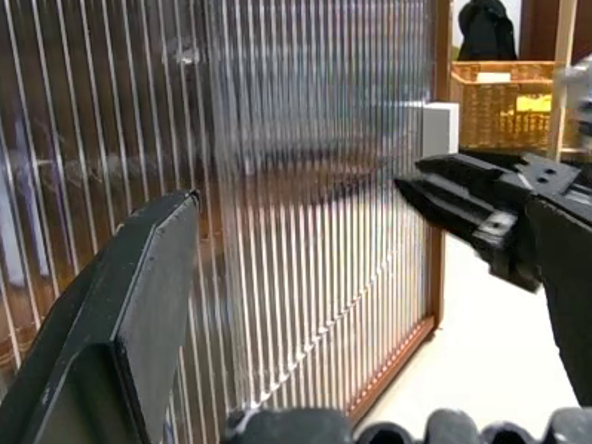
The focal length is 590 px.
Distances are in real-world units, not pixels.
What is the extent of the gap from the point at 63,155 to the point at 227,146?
7.8 centimetres

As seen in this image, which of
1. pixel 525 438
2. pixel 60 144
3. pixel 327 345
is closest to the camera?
pixel 525 438

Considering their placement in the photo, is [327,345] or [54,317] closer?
[54,317]

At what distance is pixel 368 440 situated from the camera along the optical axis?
6.3 centimetres

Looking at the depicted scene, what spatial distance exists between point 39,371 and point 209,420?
216mm

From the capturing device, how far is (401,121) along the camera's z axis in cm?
38.3

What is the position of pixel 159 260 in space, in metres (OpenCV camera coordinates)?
(-0.020, 0.006, 0.088)

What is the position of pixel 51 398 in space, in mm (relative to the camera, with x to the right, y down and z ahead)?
(-27, 19, 67)

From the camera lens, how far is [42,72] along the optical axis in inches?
6.99

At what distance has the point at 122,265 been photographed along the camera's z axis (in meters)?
0.081

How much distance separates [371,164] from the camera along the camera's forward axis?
361 mm

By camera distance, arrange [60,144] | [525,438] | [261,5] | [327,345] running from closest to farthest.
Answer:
[525,438], [60,144], [261,5], [327,345]

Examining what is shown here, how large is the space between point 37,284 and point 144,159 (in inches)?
2.21

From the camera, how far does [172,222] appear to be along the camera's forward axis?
0.095m

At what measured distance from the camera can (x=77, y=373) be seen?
7.0 centimetres

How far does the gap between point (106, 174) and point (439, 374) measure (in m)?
0.340

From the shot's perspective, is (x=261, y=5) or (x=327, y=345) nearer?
(x=261, y=5)

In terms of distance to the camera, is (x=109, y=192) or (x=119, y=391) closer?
(x=119, y=391)

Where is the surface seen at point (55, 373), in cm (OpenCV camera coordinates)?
(-2.7, 1.7, 6.8)

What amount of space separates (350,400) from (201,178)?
0.213m

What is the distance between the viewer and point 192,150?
0.773ft

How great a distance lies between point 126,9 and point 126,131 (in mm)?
41

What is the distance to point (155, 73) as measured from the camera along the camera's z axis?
0.692 feet
